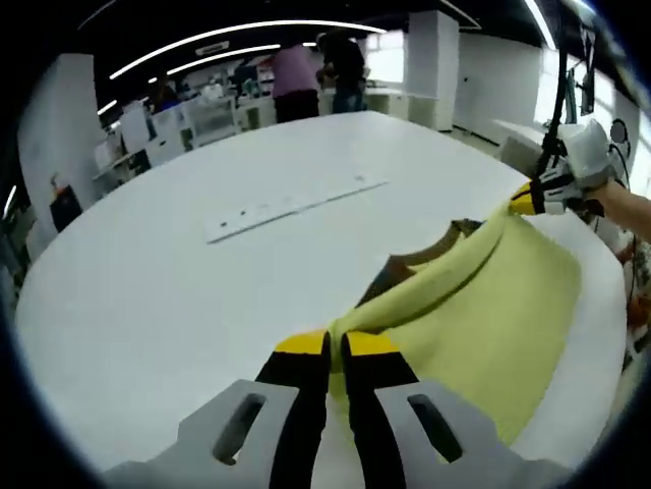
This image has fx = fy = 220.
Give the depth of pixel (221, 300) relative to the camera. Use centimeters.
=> 19.1 cm
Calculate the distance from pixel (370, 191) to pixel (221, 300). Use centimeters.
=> 26.0 cm
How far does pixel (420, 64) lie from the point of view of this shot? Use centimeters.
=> 291.4 cm
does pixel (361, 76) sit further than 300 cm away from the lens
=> no
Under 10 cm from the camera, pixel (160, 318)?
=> no
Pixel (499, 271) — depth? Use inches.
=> 7.2 in
